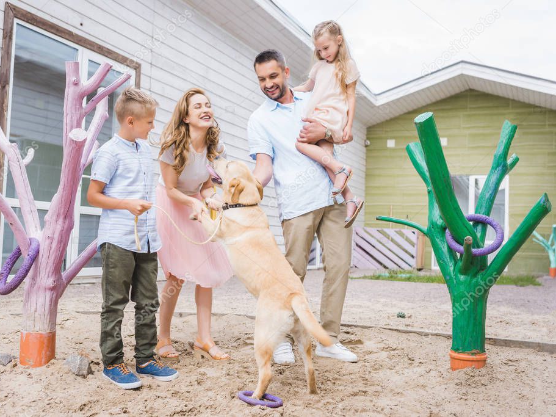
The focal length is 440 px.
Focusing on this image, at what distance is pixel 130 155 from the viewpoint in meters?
2.36

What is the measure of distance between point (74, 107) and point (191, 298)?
3.10 meters

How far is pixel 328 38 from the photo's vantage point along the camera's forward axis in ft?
9.95

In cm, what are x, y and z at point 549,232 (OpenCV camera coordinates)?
(714, 63, 1172)

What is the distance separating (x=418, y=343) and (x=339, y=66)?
1999 mm

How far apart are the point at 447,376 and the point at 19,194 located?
2.51 metres

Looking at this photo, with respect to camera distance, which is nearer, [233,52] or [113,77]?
[113,77]

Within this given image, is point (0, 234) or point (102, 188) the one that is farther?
point (0, 234)

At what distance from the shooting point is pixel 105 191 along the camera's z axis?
230cm

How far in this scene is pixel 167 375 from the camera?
2.29m

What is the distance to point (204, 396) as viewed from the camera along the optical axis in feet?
6.74

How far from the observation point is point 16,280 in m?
2.22

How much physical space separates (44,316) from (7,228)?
117 inches

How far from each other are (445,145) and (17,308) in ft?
39.0

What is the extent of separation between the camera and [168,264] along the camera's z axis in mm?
2727

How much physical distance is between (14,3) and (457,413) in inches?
214

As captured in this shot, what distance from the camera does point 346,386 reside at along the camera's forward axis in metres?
2.25

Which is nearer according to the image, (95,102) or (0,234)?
(95,102)

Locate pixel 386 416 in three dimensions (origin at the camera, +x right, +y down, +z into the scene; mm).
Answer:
(456, 875, 1868)

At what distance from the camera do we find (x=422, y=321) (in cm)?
405

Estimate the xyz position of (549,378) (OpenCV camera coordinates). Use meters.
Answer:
(1.47, 0.92, 2.42)

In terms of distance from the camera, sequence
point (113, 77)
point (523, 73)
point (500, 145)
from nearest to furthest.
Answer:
point (500, 145) < point (113, 77) < point (523, 73)

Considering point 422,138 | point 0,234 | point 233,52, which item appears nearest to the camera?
point 422,138
